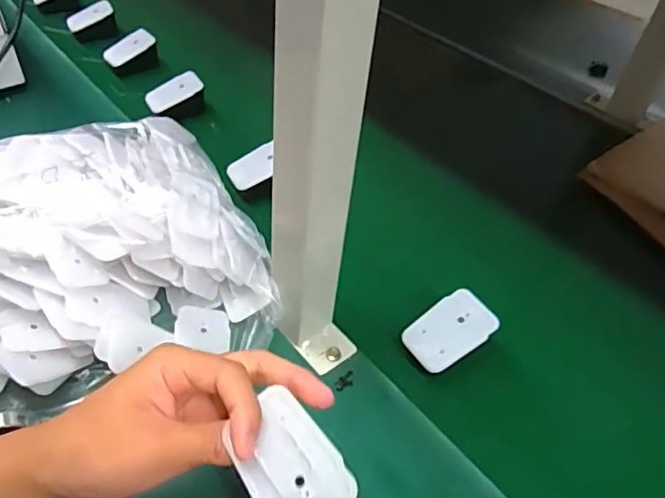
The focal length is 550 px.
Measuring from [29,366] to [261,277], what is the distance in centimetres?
17.7

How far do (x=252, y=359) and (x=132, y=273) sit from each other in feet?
0.534

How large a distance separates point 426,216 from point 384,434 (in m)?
0.369

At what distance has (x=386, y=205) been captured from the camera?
728 millimetres

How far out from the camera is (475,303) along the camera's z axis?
45.1 centimetres

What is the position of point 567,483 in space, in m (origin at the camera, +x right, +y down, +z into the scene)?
(0.235, 0.235, 0.590)

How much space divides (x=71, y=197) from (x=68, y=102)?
346 millimetres

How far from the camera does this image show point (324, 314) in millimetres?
448

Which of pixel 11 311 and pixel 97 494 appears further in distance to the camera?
pixel 11 311

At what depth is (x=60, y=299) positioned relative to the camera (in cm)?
39.8

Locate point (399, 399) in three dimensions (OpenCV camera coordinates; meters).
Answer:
(0.049, 0.111, 0.423)

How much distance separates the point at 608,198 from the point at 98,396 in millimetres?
559

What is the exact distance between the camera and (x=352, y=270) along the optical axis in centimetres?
74.5

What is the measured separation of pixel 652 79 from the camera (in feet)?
2.257

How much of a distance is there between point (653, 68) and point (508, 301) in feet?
1.094

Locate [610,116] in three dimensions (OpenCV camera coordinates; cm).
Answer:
(35.1, -17.1, 71.5)

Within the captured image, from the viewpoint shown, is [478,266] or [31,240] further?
[478,266]

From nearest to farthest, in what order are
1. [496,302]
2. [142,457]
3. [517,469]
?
[142,457]
[517,469]
[496,302]

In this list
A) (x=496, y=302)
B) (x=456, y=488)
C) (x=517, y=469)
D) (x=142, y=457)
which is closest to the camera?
(x=142, y=457)

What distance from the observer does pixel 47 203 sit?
1.327 feet

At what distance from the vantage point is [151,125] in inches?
19.86

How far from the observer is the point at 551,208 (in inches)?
26.01
